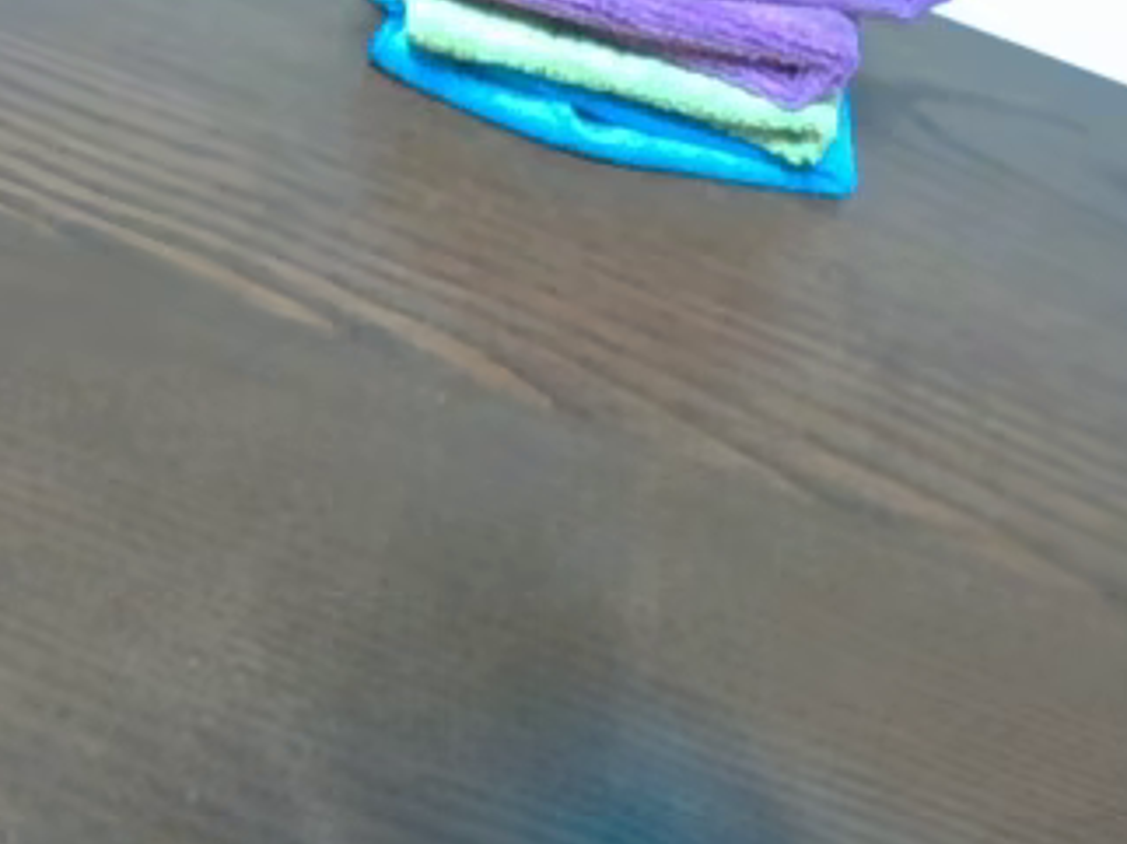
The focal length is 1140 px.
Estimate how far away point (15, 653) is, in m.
0.225
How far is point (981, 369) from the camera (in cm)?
36.6
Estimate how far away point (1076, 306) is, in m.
0.405
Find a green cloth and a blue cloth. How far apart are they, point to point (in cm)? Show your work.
Green cloth: pixel (467, 29), depth ≈ 35.7 cm
Blue cloth: pixel (568, 117), depth ≈ 37.6 cm
Difference across the image ≈ 3.8 cm
Depth difference = 37.6 − 35.7 = 1.9 cm
Total distance = √(difference across the image² + depth difference²) = √(3.8² + 1.9²) = 4.2 cm
